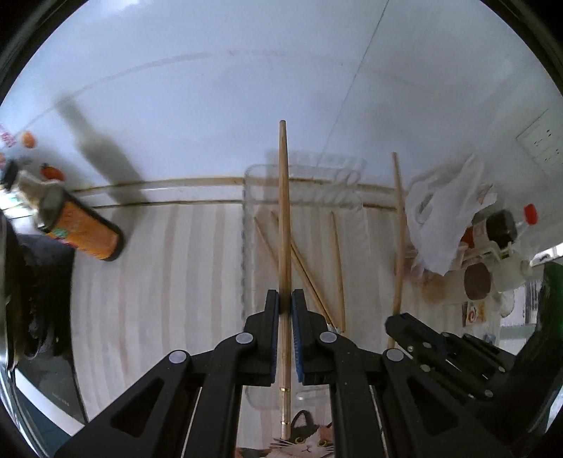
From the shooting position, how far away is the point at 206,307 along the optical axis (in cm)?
27.3

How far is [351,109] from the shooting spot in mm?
175

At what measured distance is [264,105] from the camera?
0.174m

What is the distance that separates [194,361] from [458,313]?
475mm

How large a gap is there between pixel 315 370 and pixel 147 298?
0.956 feet

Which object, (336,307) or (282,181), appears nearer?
(282,181)

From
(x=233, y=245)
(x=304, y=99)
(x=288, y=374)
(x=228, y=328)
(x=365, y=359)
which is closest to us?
(x=365, y=359)

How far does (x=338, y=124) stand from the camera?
197mm

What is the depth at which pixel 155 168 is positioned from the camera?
24.8 cm

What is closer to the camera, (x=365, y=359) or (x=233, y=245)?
(x=365, y=359)

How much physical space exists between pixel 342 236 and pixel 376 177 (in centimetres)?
10.6

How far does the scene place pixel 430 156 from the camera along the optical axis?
0.749ft

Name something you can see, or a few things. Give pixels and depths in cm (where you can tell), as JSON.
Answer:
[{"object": "clear plastic tray", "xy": [247, 254]}, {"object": "orange canister", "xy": [84, 232]}, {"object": "white plastic bag", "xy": [443, 211], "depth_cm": 21.8}, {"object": "plain wooden chopstick", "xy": [283, 197], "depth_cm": 13.2}]

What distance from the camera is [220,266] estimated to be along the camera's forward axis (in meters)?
0.294

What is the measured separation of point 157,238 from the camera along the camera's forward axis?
291 mm

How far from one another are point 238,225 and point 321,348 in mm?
263

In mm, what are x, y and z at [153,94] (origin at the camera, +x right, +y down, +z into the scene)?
(-120, -133, 138)

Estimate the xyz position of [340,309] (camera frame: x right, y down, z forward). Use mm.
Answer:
(82, 103, 294)
